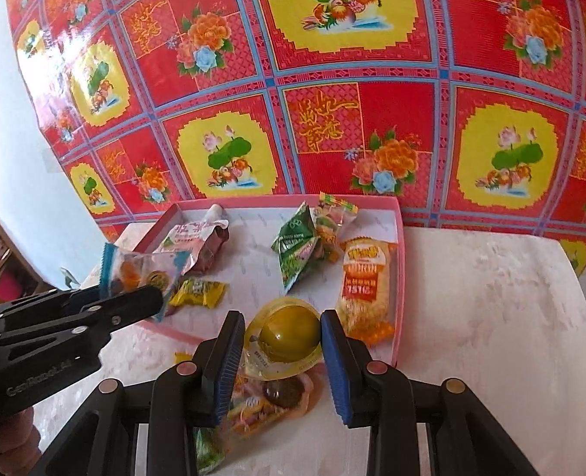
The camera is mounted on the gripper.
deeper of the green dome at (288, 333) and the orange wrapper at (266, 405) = orange wrapper
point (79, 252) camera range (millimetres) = 597
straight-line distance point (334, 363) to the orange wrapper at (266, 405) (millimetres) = 82
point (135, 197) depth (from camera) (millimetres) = 348
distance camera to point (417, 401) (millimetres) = 62
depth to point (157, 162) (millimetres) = 294
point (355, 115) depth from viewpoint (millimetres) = 207
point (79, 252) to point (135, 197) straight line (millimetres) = 470
